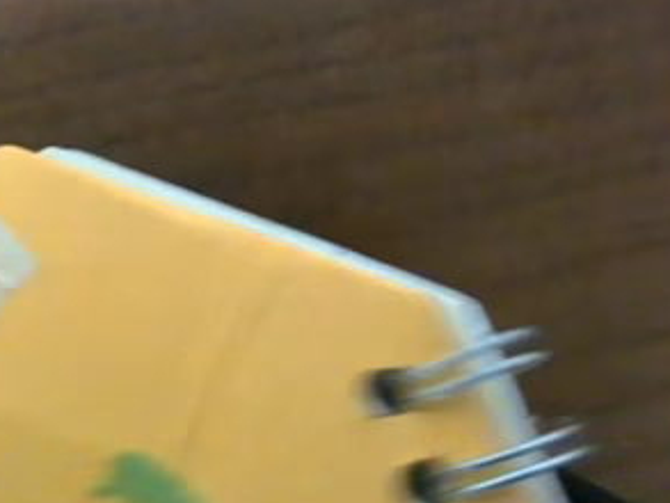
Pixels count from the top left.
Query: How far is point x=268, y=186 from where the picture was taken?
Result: In camera coordinates, point x=268, y=186 has a depth of 10.0 cm.
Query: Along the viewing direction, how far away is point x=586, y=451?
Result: Point x=586, y=451 sits 10.2 cm from the camera.
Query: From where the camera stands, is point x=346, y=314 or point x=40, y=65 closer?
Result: Comparing point x=346, y=314 and point x=40, y=65, the smaller distance from the camera belongs to point x=346, y=314.
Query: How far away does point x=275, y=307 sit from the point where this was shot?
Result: The distance between the lens and point x=275, y=307 is 7.5 cm.
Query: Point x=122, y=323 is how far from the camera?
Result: Point x=122, y=323 appears at a camera distance of 7.6 cm.
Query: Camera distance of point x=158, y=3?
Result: Seen from the camera, point x=158, y=3 lies at a depth of 9.7 cm.
